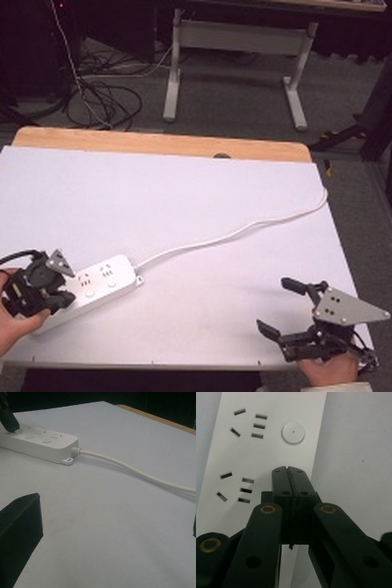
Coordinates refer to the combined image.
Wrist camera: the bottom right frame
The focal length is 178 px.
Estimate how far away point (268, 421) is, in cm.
11.8
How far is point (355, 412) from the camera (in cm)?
14.7
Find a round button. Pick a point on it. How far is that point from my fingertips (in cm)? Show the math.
Where the fingertips would meet: pixel (290, 493), depth ≈ 11.2 cm
Round button: pixel (293, 432), depth ≈ 11.8 cm
Forward = object depth − fingertip depth = 11.8 − 11.2 = 0.6 cm
Right of the fingertips ≈ 0.3 cm
Down from the fingertips ≈ -4.0 cm
Distance = √(forward² + right² + down²) = √(0.6² + 0.3² + (-4.0)²) = 4.1 cm
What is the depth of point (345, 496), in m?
0.14
